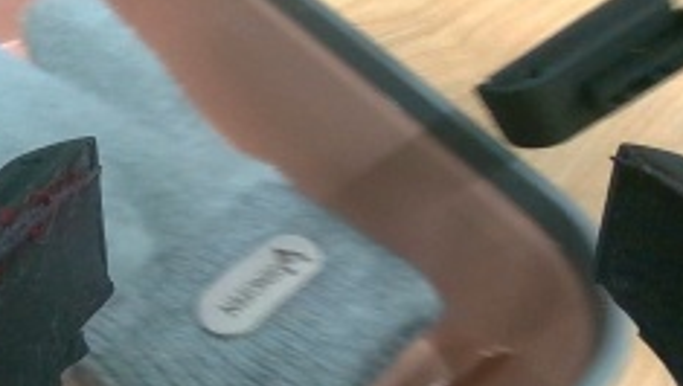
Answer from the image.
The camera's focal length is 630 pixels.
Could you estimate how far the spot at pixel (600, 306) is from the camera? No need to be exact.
Its depth is about 16 cm.
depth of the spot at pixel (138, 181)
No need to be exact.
17 cm from the camera.
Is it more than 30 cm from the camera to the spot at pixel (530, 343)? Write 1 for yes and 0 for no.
0
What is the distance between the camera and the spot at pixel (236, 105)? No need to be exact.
It's about 25 cm away.
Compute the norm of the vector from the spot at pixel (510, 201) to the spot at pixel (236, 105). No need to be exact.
Estimated: 12 cm.
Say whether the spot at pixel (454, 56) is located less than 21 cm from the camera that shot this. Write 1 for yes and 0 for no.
0
